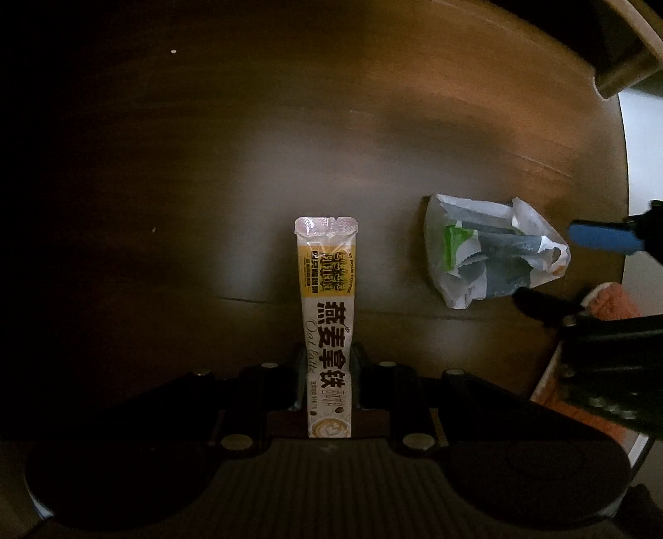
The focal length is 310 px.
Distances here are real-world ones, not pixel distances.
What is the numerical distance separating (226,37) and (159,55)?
0.056 meters

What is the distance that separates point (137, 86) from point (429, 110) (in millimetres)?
226

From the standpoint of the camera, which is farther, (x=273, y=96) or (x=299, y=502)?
(x=273, y=96)

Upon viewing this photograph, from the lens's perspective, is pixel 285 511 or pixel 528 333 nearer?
pixel 285 511

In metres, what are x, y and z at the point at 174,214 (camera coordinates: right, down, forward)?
(-0.111, -0.044, 0.197)

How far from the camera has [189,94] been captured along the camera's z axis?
0.586 ft

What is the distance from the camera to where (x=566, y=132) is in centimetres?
20.3

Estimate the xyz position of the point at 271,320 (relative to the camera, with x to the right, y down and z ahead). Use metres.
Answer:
(-0.043, 0.032, 0.217)

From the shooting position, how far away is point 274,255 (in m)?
0.209

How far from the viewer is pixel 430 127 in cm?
20.0

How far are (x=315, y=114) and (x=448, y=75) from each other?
112 mm

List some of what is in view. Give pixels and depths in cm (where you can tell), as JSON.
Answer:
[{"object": "clear plastic bag", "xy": [493, 253]}, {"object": "dark wooden table", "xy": [289, 125], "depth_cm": 19.3}, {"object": "orange cloth", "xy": [609, 303]}]

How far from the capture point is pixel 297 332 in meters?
0.220

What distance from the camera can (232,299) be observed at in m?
0.213

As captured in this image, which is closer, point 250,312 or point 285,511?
point 285,511

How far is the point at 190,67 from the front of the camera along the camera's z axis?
17.4 cm

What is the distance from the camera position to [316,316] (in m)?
0.121

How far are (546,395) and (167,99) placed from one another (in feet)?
1.409
